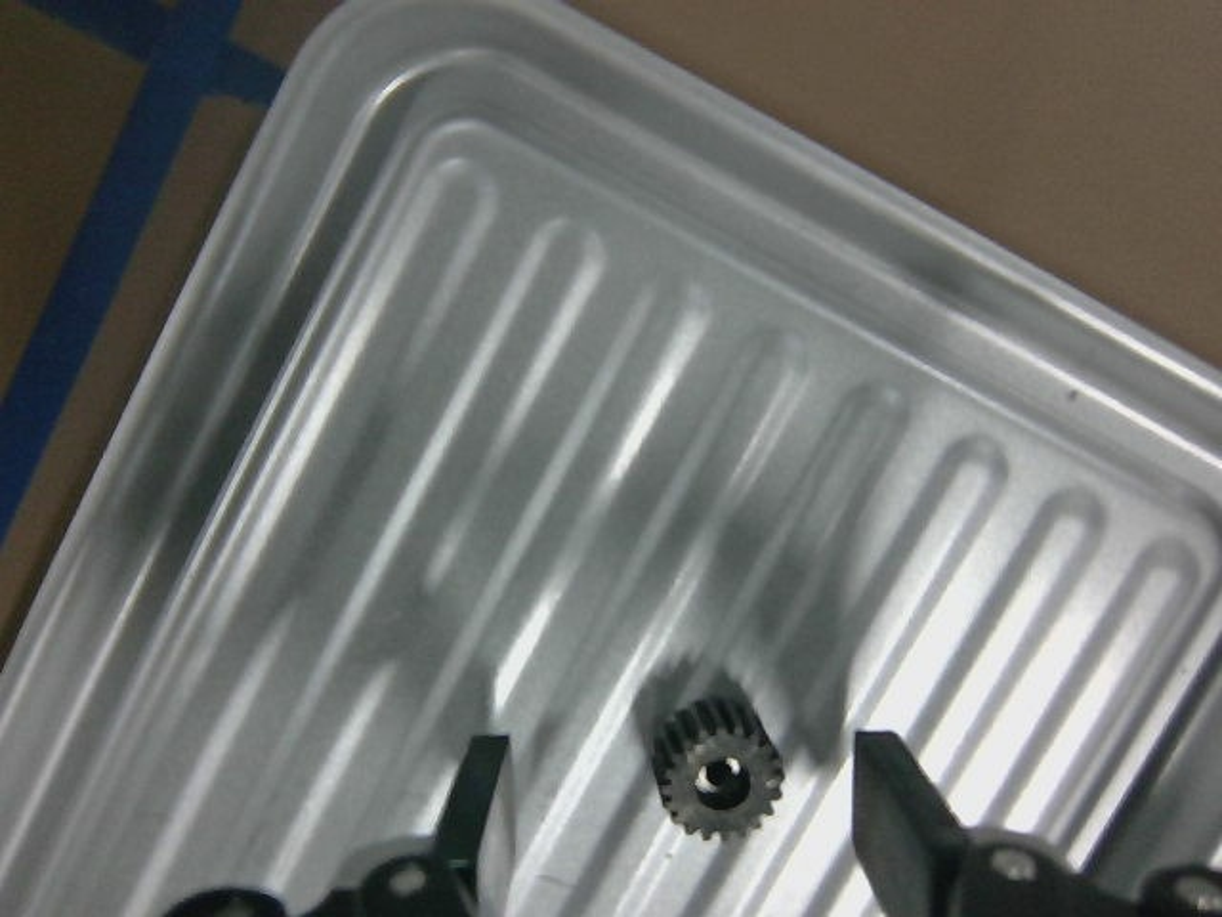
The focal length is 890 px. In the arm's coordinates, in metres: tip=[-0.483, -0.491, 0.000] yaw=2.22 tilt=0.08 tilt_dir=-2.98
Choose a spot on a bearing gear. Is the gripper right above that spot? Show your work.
Bearing gear: at (718, 772)
Spot straight below the gripper: (680, 778)
Offset right in the image ≈ 0.007 m
Offset up in the image ≈ 0.004 m
Image right, in the arm's axes = (cos(yaw), sin(yaw)) = (cos(2.22), sin(2.22)) = (-0.605, 0.797)
Image up, in the arm's axes = (-sin(yaw), cos(yaw)) = (-0.797, -0.605)
Move = offset right * image right + offset up * image up = 0.007 * (-0.605, 0.797) + 0.004 * (-0.797, -0.605) = (-0.007, 0.003) m
Goal = tip + move = (-0.483, -0.491) + (-0.007, 0.003) = (-0.490, -0.488) m
Distance to move = sqrt((-0.007)^2 + 0.003^2) = 0.008 m
Lined up (within 0.02 m)? 0.008 < 0.02, so yes
